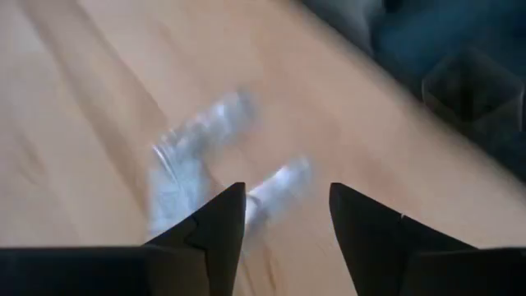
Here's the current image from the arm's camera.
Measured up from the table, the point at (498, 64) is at 52 millimetres.
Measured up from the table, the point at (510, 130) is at 24 millimetres.
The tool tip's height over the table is 64 millimetres.
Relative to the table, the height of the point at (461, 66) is 43 millimetres.
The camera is 173 millimetres above the table.
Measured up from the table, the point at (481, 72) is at 47 millimetres.
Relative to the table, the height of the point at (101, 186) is 0 millimetres.
